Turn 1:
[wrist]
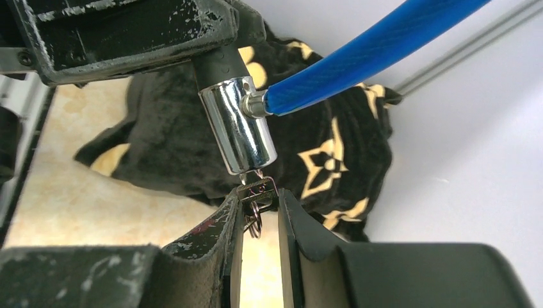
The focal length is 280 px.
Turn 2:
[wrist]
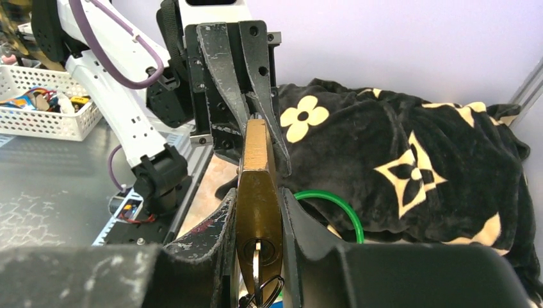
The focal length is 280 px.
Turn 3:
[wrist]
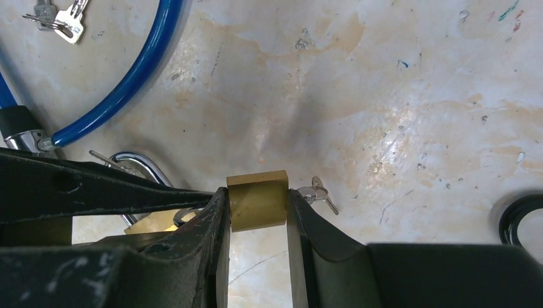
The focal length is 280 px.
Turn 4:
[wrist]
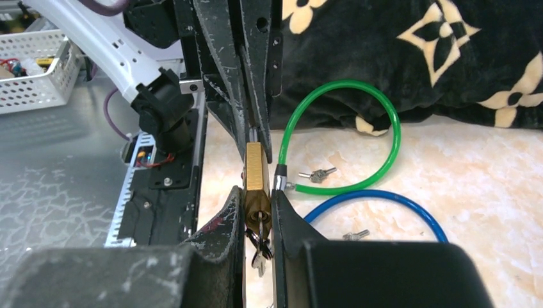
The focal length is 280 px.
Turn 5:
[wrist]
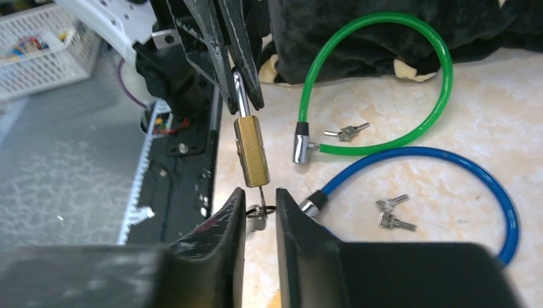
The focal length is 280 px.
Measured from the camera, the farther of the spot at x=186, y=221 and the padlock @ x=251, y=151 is the spot at x=186, y=221.
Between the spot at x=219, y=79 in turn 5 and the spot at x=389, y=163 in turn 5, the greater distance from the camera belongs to the spot at x=389, y=163 in turn 5.
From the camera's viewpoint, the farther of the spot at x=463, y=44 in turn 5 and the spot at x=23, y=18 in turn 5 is the spot at x=23, y=18 in turn 5.
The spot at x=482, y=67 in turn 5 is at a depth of 427 mm.
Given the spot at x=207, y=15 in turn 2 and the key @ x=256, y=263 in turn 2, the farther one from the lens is the spot at x=207, y=15 in turn 2.
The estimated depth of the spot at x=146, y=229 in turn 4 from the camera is 424 mm.
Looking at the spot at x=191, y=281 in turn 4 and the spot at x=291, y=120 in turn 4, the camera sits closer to the spot at x=191, y=281 in turn 4.
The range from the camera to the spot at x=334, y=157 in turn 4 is 506 mm.
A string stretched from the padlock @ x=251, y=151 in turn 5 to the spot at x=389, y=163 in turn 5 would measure 304 mm.
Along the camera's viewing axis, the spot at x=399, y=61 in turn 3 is 154 mm out.
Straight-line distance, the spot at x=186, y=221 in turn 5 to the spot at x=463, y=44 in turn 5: 489 mm.
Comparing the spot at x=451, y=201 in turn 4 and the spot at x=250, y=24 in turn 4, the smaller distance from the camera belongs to the spot at x=250, y=24 in turn 4.
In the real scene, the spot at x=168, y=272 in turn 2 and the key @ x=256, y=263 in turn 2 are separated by 68 mm, point to point.
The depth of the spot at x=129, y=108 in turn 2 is 457 mm.
